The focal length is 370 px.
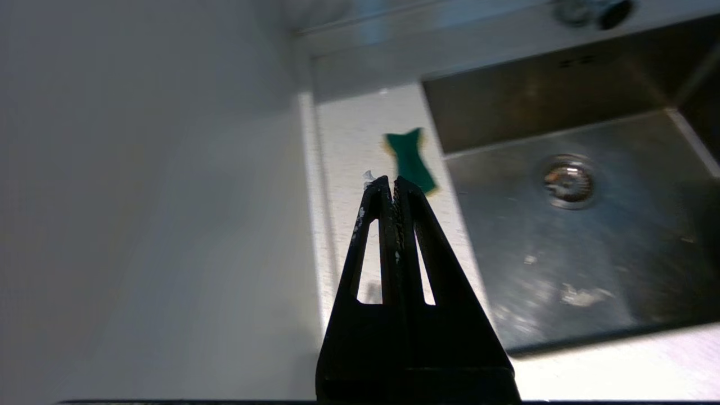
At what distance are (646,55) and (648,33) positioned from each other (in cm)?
4.4

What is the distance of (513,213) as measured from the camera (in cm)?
60.9

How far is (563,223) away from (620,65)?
25.8cm

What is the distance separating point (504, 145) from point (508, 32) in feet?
0.63

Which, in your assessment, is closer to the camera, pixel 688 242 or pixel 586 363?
pixel 586 363

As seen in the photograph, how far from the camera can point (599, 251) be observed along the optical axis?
1.873ft

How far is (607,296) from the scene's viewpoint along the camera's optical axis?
0.54m

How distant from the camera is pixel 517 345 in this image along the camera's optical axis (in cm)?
51.8

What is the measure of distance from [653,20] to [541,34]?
0.14 meters

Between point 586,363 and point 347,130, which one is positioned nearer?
point 586,363

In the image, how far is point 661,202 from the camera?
592 mm

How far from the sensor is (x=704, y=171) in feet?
1.97

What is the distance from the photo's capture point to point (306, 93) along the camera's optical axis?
1.828 ft

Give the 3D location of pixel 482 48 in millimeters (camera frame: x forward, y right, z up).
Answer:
(566, 190, 251)

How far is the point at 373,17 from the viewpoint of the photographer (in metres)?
0.59

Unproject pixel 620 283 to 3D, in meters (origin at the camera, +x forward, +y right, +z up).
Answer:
(0.547, 0.391, -0.112)

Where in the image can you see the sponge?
[410,160]
